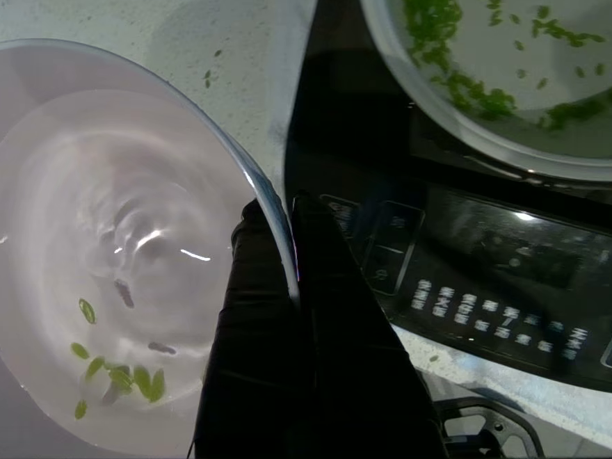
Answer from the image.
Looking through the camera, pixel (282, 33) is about 15.8 inches away.
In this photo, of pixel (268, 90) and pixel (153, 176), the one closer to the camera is pixel (153, 176).
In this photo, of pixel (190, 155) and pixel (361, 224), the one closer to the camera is pixel (190, 155).
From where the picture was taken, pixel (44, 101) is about 5.2 inches away.
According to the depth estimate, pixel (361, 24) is 9.1 inches from the camera.
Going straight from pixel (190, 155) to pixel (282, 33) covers 11.9 inches.
